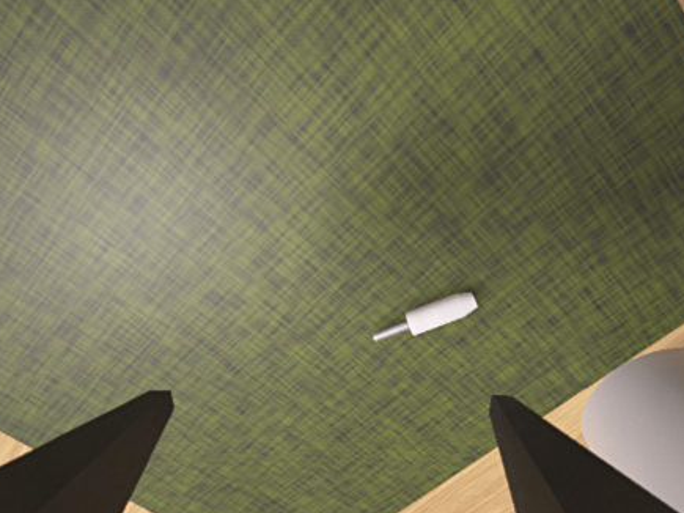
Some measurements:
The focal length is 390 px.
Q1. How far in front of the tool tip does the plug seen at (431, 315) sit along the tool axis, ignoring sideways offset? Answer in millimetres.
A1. Roughly 66 millimetres ahead of the tips.

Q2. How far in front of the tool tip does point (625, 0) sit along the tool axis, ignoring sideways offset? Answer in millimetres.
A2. Roughly 75 millimetres ahead of the tips.

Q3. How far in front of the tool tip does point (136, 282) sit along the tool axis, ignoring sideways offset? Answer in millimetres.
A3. Roughly 74 millimetres ahead of the tips.

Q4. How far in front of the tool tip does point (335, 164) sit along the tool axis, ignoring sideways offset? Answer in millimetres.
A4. Roughly 74 millimetres ahead of the tips.

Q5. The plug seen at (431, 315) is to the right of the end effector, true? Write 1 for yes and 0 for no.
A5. 1

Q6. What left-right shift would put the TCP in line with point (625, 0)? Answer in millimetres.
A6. 98 millimetres to the right or so.

